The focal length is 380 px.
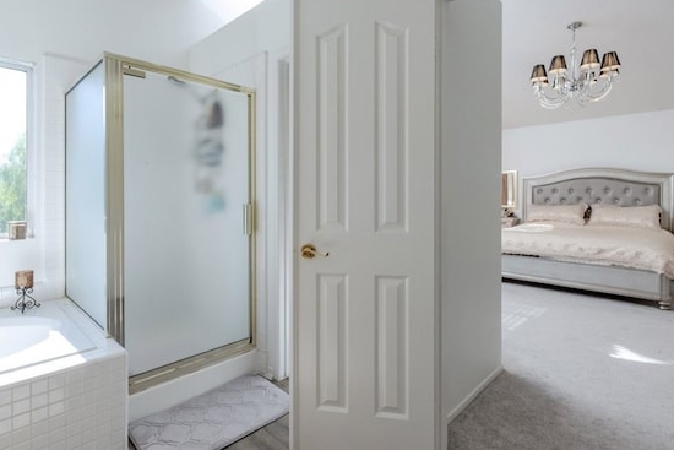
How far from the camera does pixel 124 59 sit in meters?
1.88

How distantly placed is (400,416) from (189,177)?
166cm

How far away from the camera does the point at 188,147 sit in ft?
7.09

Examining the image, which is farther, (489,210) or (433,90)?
(489,210)

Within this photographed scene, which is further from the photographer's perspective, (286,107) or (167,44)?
(167,44)

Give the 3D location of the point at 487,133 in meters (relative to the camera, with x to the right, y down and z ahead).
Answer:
(0.84, -0.52, 2.13)

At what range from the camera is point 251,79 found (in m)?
2.40

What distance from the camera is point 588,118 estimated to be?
19.0 ft

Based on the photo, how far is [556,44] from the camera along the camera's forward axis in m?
3.49

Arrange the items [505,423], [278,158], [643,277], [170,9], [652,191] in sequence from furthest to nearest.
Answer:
[652,191] → [643,277] → [170,9] → [278,158] → [505,423]

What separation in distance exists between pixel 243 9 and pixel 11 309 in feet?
9.10

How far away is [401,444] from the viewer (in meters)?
1.56

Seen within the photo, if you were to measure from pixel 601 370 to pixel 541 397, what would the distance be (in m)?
0.63

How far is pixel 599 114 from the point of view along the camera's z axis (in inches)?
220

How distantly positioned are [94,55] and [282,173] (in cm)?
152

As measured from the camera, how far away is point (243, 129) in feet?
7.84

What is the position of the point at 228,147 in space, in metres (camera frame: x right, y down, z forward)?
(-0.68, -0.48, 2.33)

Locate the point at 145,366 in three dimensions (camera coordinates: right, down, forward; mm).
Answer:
(-1030, 754, 2014)

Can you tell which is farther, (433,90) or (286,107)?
(286,107)

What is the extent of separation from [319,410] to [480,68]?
1.91 m

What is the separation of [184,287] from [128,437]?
77 centimetres

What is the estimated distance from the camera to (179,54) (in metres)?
2.84

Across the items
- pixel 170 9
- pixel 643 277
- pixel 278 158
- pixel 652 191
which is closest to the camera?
pixel 278 158
